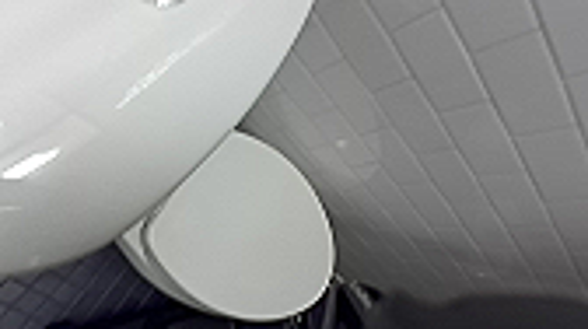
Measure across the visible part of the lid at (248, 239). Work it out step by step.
Physical span ~ 37.0 cm
Opposite edges: (184, 300), (306, 185)
Span in pixels = sqrt((306 - 184)**2 + (300 - 185)**2) = 168 px
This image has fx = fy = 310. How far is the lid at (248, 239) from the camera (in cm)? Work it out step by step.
Depth = focal length * physical span / span in pixels = 310 * 37.0 / 168 = 68.3 cm
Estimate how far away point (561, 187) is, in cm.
48.9
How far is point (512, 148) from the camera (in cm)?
47.9
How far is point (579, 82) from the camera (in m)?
0.372
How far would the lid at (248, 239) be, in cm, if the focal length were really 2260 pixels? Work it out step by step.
Depth = focal length * physical span / span in pixels = 2260 * 37.0 / 168 = 497.7 cm
